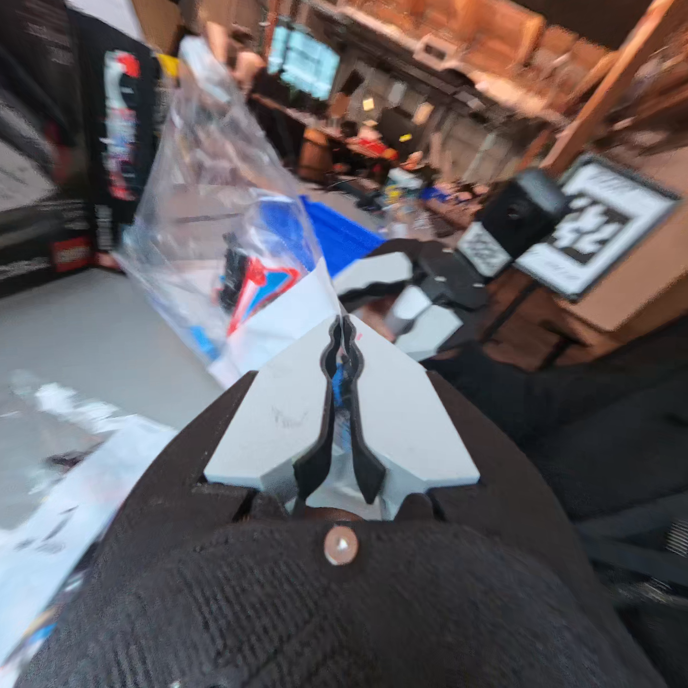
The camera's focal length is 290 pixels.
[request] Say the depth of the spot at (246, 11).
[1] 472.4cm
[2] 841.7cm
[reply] 1
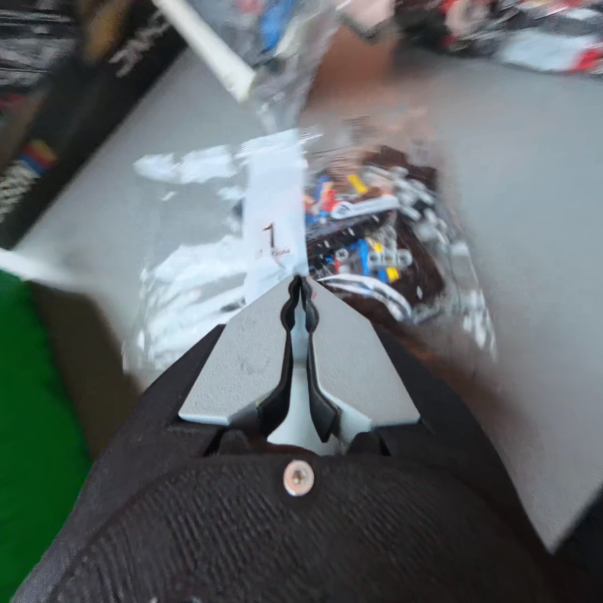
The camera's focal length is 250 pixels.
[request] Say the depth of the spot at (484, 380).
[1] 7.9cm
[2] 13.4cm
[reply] 2
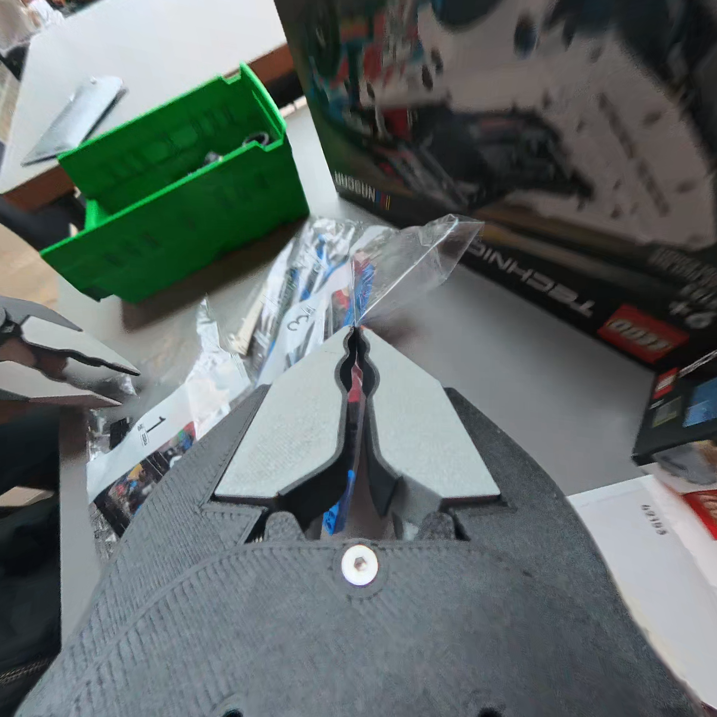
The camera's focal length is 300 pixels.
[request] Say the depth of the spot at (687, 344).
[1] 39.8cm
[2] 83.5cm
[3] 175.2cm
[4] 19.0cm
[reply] 4
